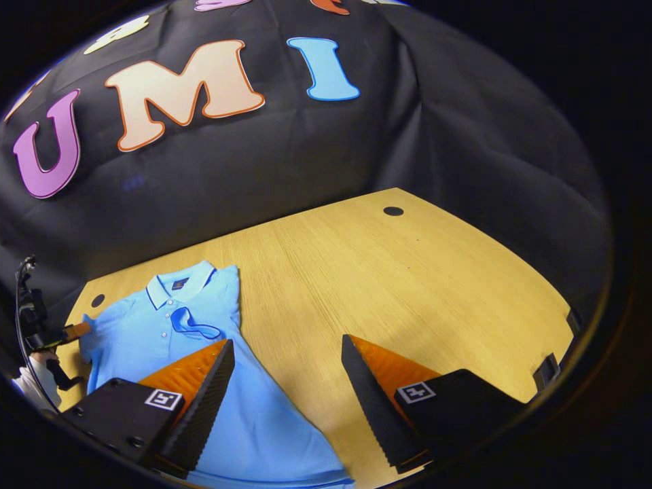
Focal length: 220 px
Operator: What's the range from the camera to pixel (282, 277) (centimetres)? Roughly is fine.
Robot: Close to 39 cm.
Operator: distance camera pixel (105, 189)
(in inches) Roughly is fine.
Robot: The depth is 12 in.
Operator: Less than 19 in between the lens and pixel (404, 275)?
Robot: Yes.
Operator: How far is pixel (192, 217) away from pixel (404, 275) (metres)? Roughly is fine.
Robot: They're about 0.51 m apart.
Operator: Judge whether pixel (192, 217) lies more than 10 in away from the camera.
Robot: Yes.
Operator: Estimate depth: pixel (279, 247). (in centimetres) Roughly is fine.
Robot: Roughly 47 cm.
